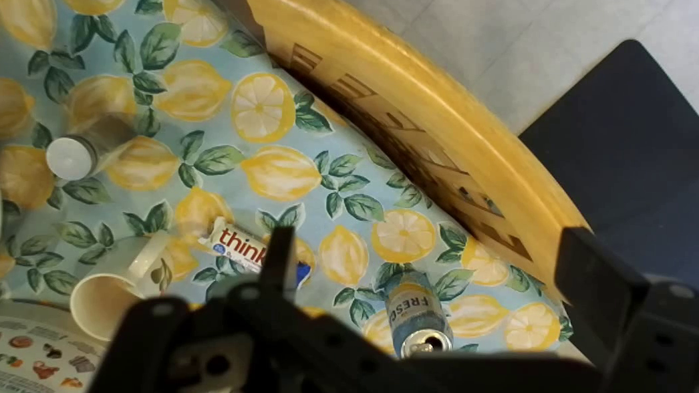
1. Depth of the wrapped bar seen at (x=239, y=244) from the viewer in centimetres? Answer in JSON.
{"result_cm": 58.5}
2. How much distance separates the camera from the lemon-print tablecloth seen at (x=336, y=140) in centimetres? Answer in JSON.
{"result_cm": 57.0}
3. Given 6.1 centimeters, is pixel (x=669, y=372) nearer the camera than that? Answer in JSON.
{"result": false}
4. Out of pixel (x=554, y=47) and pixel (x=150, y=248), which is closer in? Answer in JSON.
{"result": "pixel (x=150, y=248)"}
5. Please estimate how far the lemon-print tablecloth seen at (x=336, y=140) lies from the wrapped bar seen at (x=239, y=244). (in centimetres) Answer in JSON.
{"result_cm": 17.0}
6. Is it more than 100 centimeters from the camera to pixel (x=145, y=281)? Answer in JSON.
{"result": false}
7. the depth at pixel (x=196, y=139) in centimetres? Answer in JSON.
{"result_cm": 55.7}
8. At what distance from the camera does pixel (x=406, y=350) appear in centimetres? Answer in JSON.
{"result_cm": 52.7}
